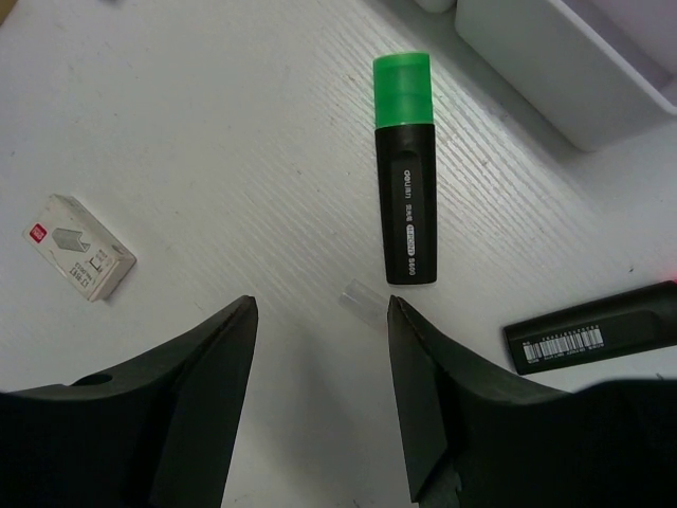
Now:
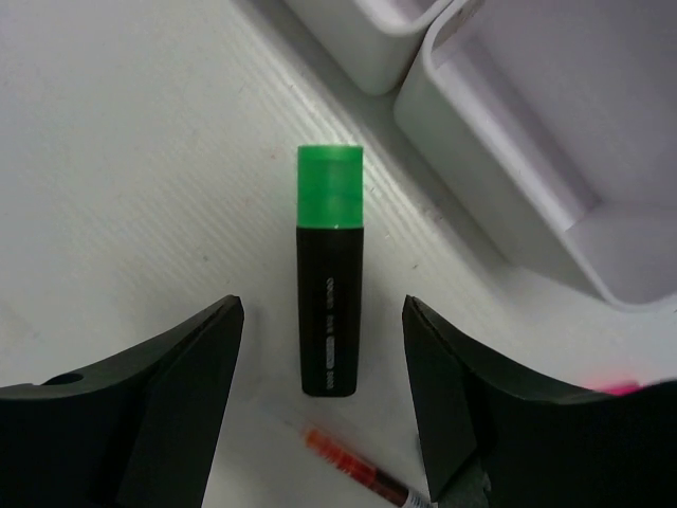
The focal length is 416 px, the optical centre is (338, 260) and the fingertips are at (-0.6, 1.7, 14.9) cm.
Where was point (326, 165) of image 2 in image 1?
[397, 71]
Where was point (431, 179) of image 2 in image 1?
[494, 81]
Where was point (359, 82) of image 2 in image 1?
[422, 1]
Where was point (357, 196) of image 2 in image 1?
[426, 95]
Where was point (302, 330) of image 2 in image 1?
[383, 225]
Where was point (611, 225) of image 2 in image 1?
out of view
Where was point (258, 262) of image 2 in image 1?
[343, 170]
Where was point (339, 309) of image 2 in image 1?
[415, 200]
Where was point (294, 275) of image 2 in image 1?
[375, 176]
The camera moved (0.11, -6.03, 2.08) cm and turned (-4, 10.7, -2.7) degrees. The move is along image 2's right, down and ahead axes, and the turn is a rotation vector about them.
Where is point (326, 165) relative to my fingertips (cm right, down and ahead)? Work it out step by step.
Same point in image 1: (397, 71)
Lens distortion: small
With the camera's turn undone = (397, 71) rotated by (4, -10.7, 2.7) degrees = (329, 38)
Shift in y = 38 − 165 = -127 px
Pixels from centre = 38 − 260 = -222 px
Depth = (focal length × move down − pixels from centre × move ahead) / shift = (416 × (-6.03) − (-222) × 2.08) / (-127) = (-2508.48 − (-461.76)) / (-127) = -2046.72 / (-127) = 16.1 cm
Right of the camera = (x − centre x) × depth / focal length = (326 − 338) × 16.1 / 416 = -0.5 cm
Down from the camera = (y − centre y) × depth / focal length = (165 − 260) × 16.1 / 416 = -3.7 cm
From the fingertips = (right, down, depth) − fingertips = (-0.5, -3.7, 16.1) − (-0.6, 1.7, 14.9) = (0.1, -5.4, 1.2) cm
Would closing now pinch that exact spot? no
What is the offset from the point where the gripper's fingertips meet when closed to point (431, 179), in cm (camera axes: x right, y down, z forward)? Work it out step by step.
Same point in image 1: (494, 81)
Lens distortion: small
With the camera's turn undone = (494, 81) rotated by (4, -10.7, 2.7) degrees = (422, 62)
Shift in y = 62 − 179 = -117 px
Pixels from centre = 62 − 260 = -198 px
Depth = (focal length × move down − pixels from centre × move ahead) / shift = (416 × (-6.03) − (-198) × 2.08) / (-117) = (-2508.48 − (-411.84)) / (-117) = -2096.64 / (-117) = 17.9 cm
Right of the camera = (x − centre x) × depth / focal length = (431 − 338) × 17.9 / 416 = 4.0 cm
Down from the camera = (y − centre y) × depth / focal length = (179 − 260) × 17.9 / 416 = -3.5 cm
From the fingertips = (right, down, depth) − fingertips = (4.0, -3.5, 17.9) − (-0.6, 1.7, 14.9) = (4.6, -5.2, 3.0) cm
Would closing now pinch that exact spot? no
